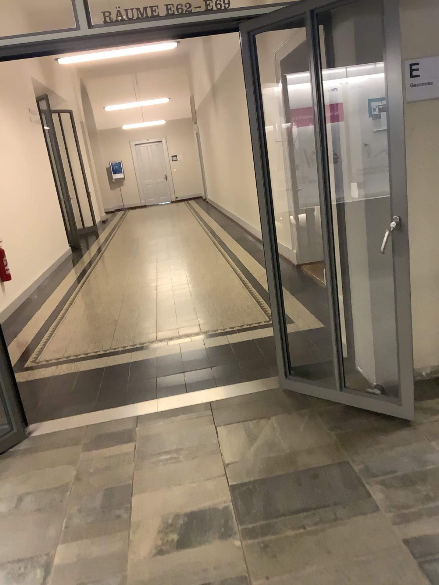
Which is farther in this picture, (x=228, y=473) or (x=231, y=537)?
(x=228, y=473)

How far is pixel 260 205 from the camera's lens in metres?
2.81

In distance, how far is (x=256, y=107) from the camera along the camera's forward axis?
8.73 feet

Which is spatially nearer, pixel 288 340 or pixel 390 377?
pixel 390 377

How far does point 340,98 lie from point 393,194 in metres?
0.81

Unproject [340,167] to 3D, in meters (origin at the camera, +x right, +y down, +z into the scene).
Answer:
(0.68, -0.66, 2.70)

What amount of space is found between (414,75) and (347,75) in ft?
1.11

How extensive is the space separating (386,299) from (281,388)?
0.85 meters

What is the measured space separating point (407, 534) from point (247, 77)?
2.27 meters

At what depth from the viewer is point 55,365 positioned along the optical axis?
3.91 meters

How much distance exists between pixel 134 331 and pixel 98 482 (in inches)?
83.6

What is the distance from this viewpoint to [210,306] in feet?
15.8

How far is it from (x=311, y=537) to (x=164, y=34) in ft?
8.12

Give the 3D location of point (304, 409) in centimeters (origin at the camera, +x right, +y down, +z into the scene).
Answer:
(49, 71, 281)

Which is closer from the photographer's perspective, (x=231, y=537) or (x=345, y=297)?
(x=231, y=537)

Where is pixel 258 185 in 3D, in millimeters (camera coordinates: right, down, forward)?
(229, -580, 2797)

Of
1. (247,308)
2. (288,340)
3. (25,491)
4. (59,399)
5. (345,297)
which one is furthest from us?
(247,308)

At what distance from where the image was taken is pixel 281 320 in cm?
315

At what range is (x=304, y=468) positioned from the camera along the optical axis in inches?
90.3

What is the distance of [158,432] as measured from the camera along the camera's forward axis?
9.09ft

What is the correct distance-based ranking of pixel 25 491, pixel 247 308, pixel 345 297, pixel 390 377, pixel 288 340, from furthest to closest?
1. pixel 247 308
2. pixel 288 340
3. pixel 345 297
4. pixel 390 377
5. pixel 25 491

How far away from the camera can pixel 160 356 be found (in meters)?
3.85

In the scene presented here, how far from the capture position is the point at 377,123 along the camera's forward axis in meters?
2.56
